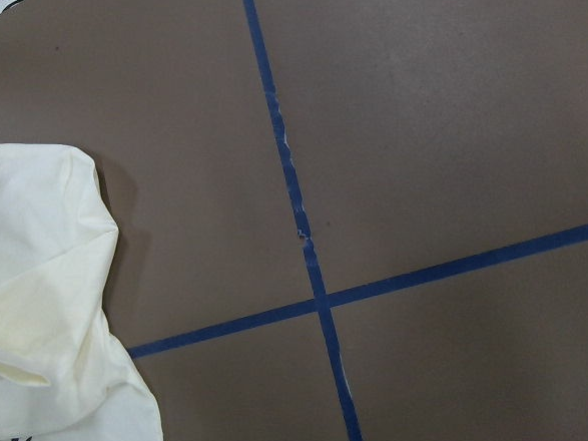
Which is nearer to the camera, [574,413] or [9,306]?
[574,413]

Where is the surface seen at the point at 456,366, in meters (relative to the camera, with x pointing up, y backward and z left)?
(-0.101, -0.321, -0.112)

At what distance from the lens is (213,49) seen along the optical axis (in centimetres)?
42.1

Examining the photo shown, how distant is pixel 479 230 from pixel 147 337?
285 mm

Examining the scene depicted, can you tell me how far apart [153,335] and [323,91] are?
0.252 metres

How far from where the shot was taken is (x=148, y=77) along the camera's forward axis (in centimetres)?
44.2

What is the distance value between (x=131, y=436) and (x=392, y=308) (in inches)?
9.71

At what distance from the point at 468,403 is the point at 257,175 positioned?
0.762 feet

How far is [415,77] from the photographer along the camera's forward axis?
355 millimetres

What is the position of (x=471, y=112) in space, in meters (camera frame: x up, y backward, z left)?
(0.079, -0.338, -0.130)

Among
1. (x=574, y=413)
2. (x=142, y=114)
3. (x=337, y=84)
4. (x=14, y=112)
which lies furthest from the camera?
(x=14, y=112)

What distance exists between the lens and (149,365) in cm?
40.0

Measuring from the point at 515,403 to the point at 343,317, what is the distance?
0.418 ft

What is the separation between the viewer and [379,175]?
1.164ft

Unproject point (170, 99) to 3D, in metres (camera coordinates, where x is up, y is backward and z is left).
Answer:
(0.112, -0.430, 0.114)

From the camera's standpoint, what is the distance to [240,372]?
1.221ft

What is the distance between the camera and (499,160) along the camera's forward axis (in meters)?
0.327

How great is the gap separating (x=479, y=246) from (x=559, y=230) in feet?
0.170

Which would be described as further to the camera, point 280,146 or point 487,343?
point 280,146

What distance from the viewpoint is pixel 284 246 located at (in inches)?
14.71

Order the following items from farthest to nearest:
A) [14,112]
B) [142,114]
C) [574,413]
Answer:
[14,112] → [142,114] → [574,413]

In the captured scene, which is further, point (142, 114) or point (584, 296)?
point (142, 114)

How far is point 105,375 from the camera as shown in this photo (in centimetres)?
39.9
